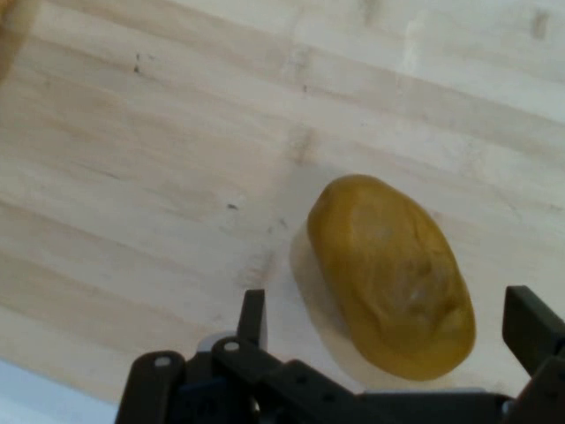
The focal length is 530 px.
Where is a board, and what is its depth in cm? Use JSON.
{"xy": [176, 160], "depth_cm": 28.8}
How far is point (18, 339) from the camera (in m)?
0.260
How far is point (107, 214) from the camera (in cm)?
27.9
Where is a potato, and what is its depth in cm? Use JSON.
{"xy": [392, 274], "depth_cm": 21.3}
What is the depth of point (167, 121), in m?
0.295
